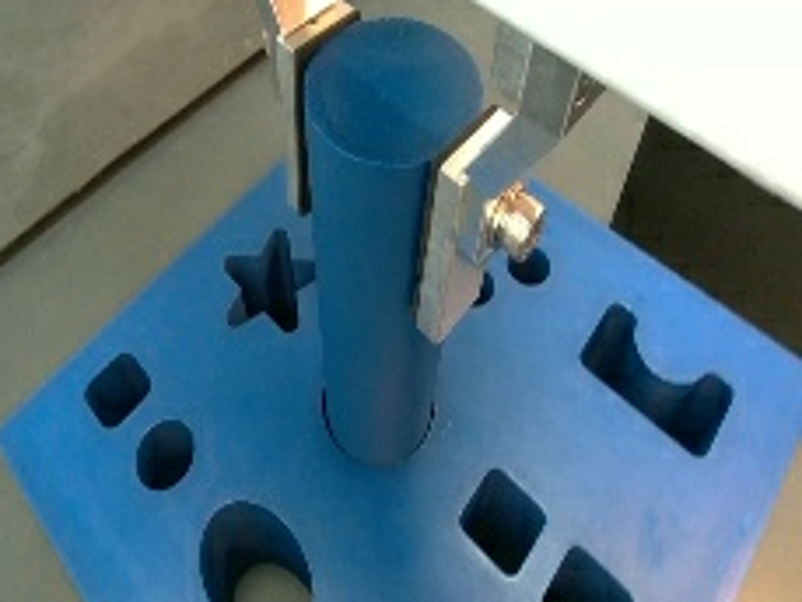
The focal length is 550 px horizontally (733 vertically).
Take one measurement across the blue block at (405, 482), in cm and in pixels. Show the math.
True span: about 27.5 cm
Edge pixels: (22, 482), (779, 482)
Apparent span = 779 - 22 = 757 px
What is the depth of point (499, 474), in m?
0.200
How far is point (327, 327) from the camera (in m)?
0.160
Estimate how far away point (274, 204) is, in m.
0.266
